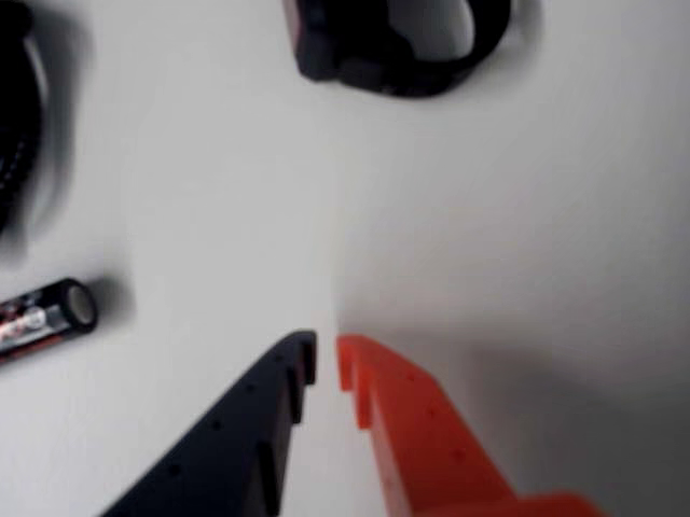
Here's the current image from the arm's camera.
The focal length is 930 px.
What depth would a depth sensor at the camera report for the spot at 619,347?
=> Estimated at 14.6cm.
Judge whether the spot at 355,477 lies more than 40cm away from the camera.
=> nope
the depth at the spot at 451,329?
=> I'd estimate 14.9cm.
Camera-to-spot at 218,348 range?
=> Maybe 15.4cm.
